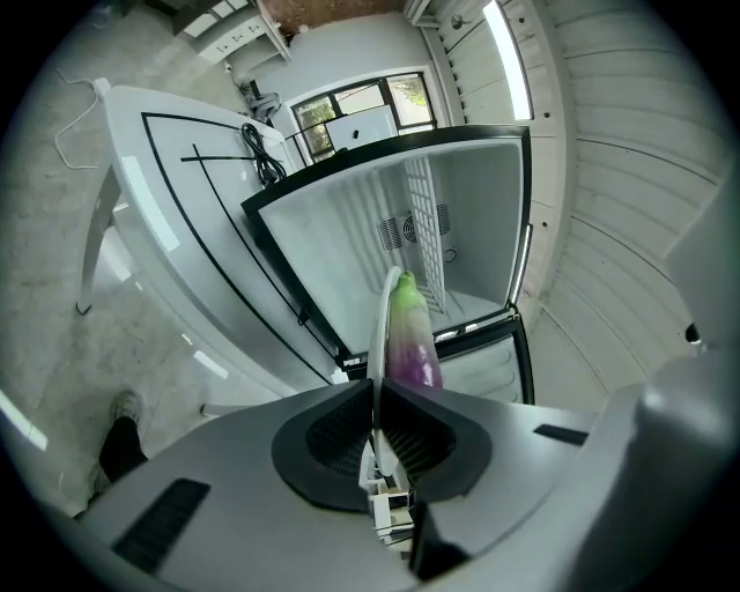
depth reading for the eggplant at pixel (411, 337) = 5 inches
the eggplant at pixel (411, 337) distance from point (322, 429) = 3 inches
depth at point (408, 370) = 4 inches
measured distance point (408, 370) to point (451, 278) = 19 inches
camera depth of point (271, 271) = 11 inches
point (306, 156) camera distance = 90 inches
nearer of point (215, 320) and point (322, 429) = point (322, 429)
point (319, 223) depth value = 17 inches
